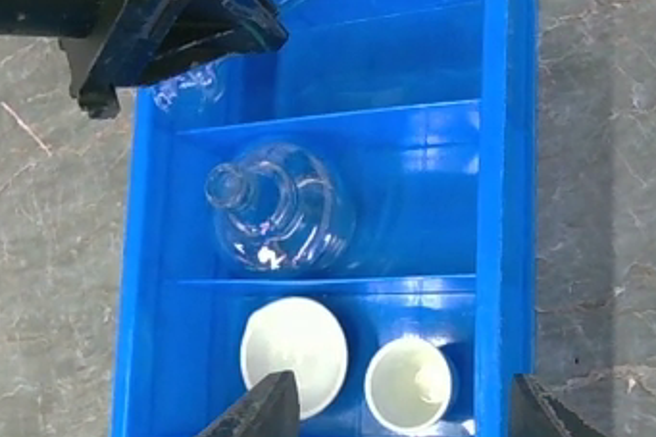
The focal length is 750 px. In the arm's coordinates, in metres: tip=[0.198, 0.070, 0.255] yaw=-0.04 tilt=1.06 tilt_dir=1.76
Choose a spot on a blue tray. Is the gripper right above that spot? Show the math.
Blue tray: at (401, 77)
Where the gripper would land: (589, 393)
Error right in the picture: about -0.097 m
Error up in the picture: about 0.179 m
Picture right, in the arm's axes = (cos(yaw), sin(yaw)) = (cos(-0.04), sin(-0.04)) = (0.999, -0.040)
Picture up, in the arm's axes = (-sin(yaw), cos(yaw)) = (0.040, 0.999)
Move = error right * picture right + error up * picture up = -0.097 * (0.999, -0.040) + 0.179 * (0.040, 0.999) = (-0.090, 0.183) m
Goal = tip + move = (0.198, 0.070) + (-0.090, 0.183) = (0.108, 0.253) m
Distance to move = sqrt((-0.090)^2 + 0.183^2) = 0.204 m
Lined up (within 0.02 m)? 0.204 >= 0.02, so no
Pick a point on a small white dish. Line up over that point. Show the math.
Small white dish: at (293, 334)
Where the gripper would land: (589, 393)
Error right in the picture: about -0.151 m
Error up in the picture: about 0.033 m
Picture right, in the arm's axes = (cos(yaw), sin(yaw)) = (cos(-0.04), sin(-0.04)) = (0.999, -0.040)
Picture up, in the arm's axes = (-sin(yaw), cos(yaw)) = (0.040, 0.999)
Move = error right * picture right + error up * picture up = -0.151 * (0.999, -0.040) + 0.033 * (0.040, 0.999) = (-0.150, 0.039) m
Goal = tip + move = (0.198, 0.070) + (-0.150, 0.039) = (0.048, 0.109) m
Distance to move = sqrt((-0.150)^2 + 0.039^2) = 0.155 m
Already lined up (within 0.02 m)? 0.155 >= 0.02, so no
